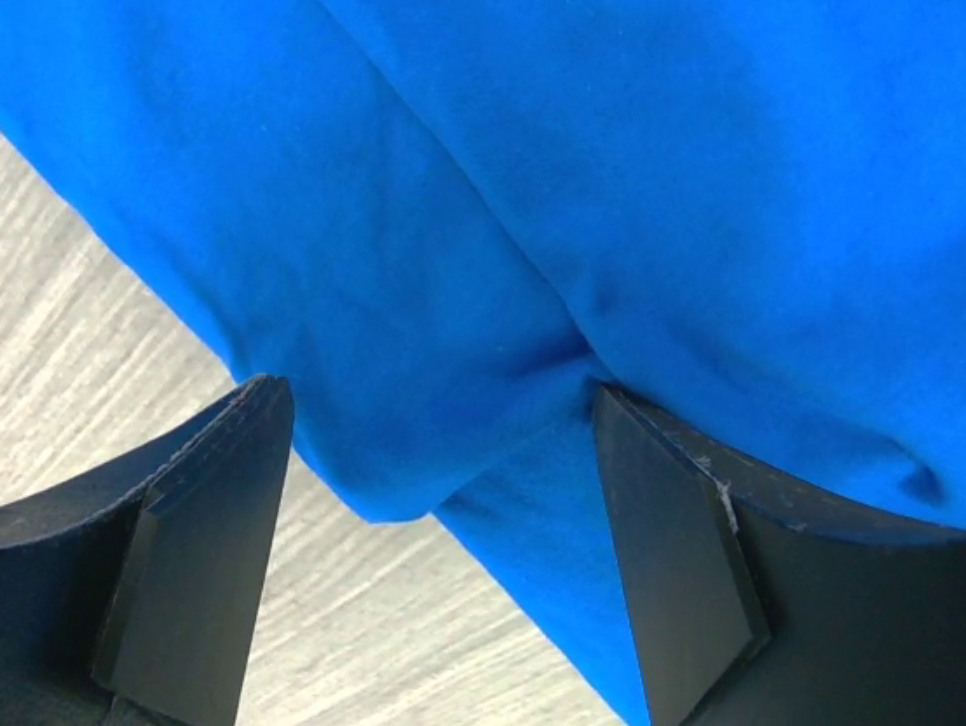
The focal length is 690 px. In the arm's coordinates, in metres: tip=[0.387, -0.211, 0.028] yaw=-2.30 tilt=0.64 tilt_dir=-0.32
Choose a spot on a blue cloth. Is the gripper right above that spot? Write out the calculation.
Blue cloth: at (461, 159)
Where the gripper would land: (445, 388)
Gap right in the picture ≈ 0.004 m
Gap up in the picture ≈ 0.049 m
Picture right, in the arm's axes = (cos(yaw), sin(yaw)) = (cos(-2.30), sin(-2.30)) = (-0.666, -0.746)
Picture up, in the arm's axes = (-sin(yaw), cos(yaw)) = (0.746, -0.666)
Move = gap right × picture right + gap up × picture up = 0.004 × (-0.666, -0.746) + 0.049 × (0.746, -0.666) = (0.034, -0.036) m
New position = tip + move = (0.387, -0.211) + (0.034, -0.036) = (0.421, -0.247) m
Distance to move = √(0.034² + (-0.036)²) = 0.050 m
Lined up (within 0.02 m)? 0.050 ≥ 0.02, so no
